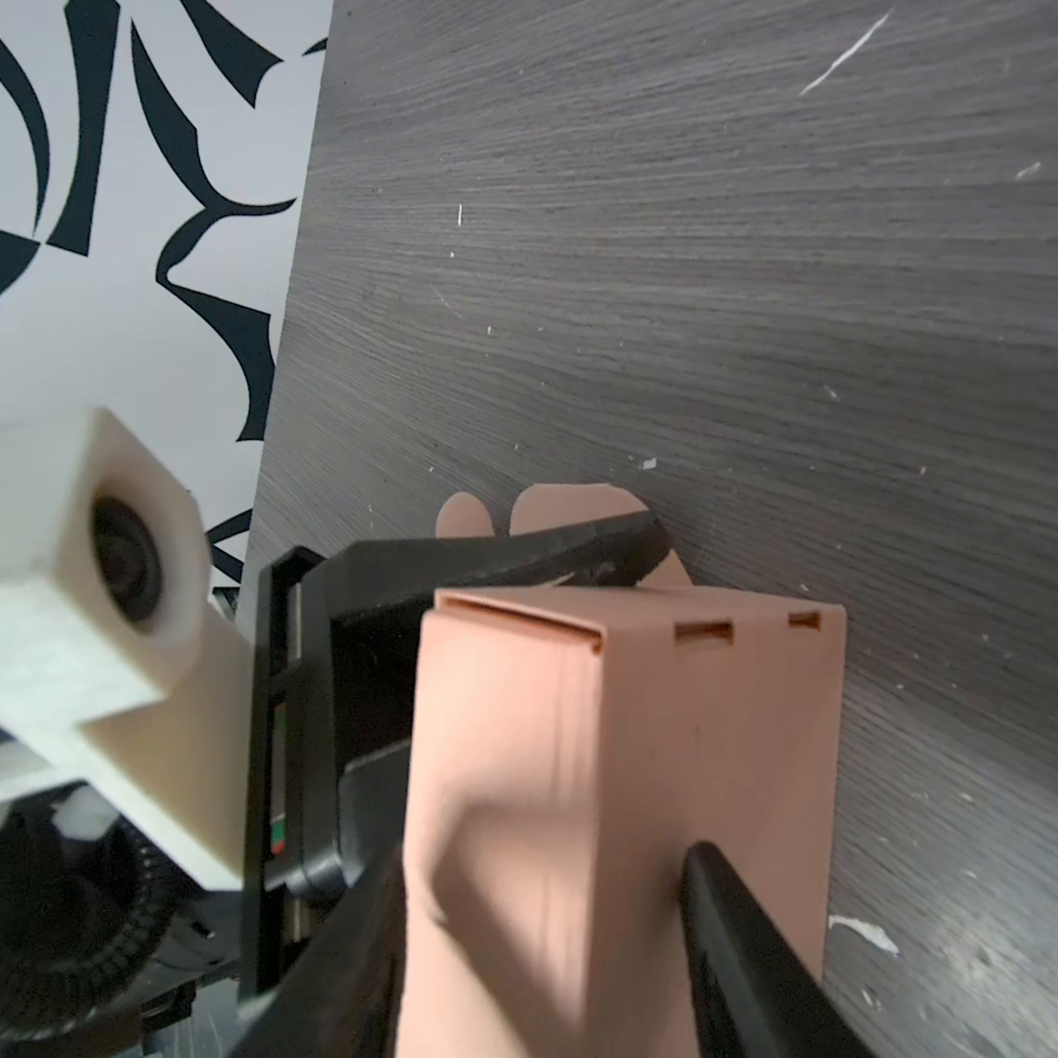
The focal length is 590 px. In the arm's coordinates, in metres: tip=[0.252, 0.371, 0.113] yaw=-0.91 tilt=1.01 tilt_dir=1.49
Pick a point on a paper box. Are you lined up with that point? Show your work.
Paper box: at (619, 733)
Spot straight below the gripper: (816, 773)
Error right in the image ≈ 0.018 m (measured in the arm's xy plane; from this camera angle, the point appears left of the landing spot)
Error up in the image ≈ 0.023 m
Image right, in the arm's axes = (cos(yaw), sin(yaw)) = (cos(-0.91), sin(-0.91)) = (0.614, -0.790)
Image up, in the arm's axes = (-sin(yaw), cos(yaw)) = (0.790, 0.614)
Move = error right × image right + error up × image up = 0.018 × (0.614, -0.790) + 0.023 × (0.790, 0.614) = (0.029, 0.000) m
Goal = tip + move = (0.252, 0.371) + (0.029, 0.000) = (0.281, 0.371) m
Distance to move = √(0.029² + 0.000²) = 0.029 m
Lined up (within 0.02 m)? 0.029 ≥ 0.02, so no
